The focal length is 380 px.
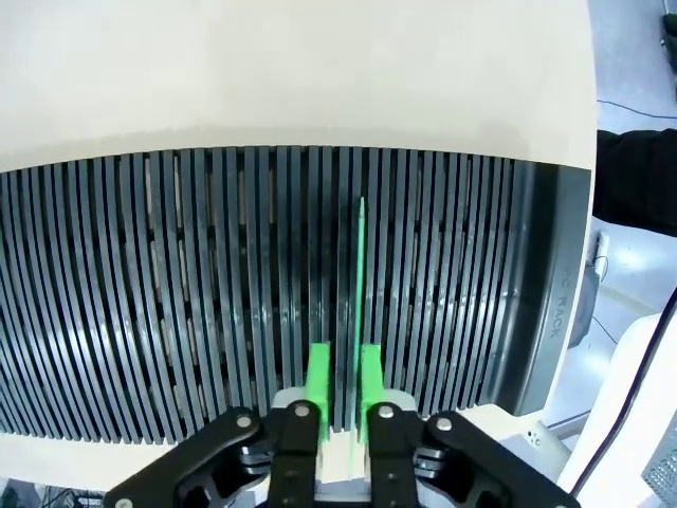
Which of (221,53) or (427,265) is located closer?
(221,53)

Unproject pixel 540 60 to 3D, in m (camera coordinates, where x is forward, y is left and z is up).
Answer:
(0.218, -0.145, 0.146)

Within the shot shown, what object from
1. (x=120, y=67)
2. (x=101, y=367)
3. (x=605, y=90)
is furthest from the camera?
(x=605, y=90)

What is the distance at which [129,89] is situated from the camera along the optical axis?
17.2cm

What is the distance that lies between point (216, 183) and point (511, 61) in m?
0.207

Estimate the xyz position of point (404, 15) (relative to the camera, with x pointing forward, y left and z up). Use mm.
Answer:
(193, -40, 151)

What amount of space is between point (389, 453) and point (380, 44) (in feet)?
0.682

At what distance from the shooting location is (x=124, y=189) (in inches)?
6.53

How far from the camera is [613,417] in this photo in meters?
0.381

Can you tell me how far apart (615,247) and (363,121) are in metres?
1.822

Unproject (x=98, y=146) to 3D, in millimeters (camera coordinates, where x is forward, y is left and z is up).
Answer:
(176, 135, 66)

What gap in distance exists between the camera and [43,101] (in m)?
0.158

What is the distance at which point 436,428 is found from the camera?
0.094 metres

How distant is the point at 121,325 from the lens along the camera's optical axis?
0.184 meters

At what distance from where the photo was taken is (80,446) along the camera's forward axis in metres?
0.218

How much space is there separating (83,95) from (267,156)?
11.8 centimetres

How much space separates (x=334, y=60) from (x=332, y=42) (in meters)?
0.011

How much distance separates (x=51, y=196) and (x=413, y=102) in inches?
8.34

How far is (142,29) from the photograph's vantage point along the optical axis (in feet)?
0.534

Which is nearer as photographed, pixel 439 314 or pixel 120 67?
pixel 120 67

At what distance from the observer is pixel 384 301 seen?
0.721 feet

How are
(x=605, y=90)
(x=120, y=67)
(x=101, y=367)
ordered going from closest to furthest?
(x=120, y=67) < (x=101, y=367) < (x=605, y=90)

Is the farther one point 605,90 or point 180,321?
point 605,90
